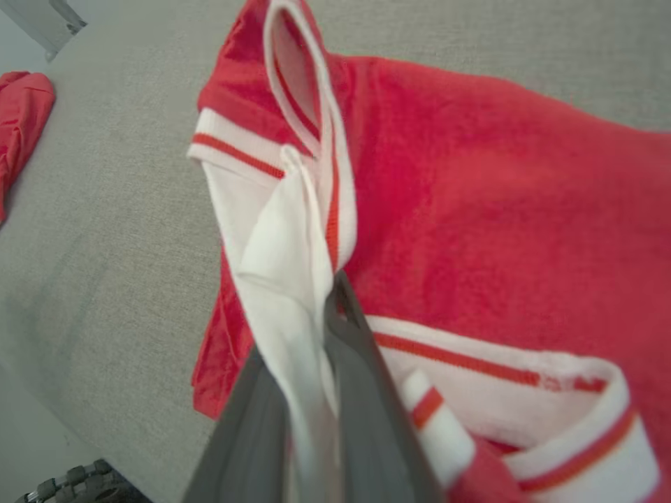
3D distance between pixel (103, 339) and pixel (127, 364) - 3.0 cm
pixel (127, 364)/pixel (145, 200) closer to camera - pixel (127, 364)
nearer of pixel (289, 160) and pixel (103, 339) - pixel (289, 160)
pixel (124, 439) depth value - 18.9 cm
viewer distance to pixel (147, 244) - 21.8 cm
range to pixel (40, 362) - 23.3 cm
